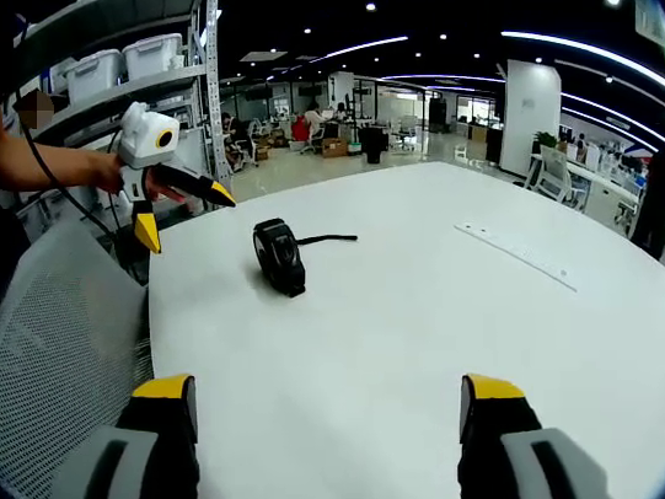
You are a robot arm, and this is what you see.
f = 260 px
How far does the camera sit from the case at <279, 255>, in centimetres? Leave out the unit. 32.2
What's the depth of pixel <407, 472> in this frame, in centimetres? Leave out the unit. 14.2
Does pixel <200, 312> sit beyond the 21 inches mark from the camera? no
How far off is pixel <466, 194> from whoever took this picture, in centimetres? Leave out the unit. 69.3
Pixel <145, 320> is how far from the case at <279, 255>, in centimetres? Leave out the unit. 24.7
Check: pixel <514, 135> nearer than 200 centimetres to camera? no
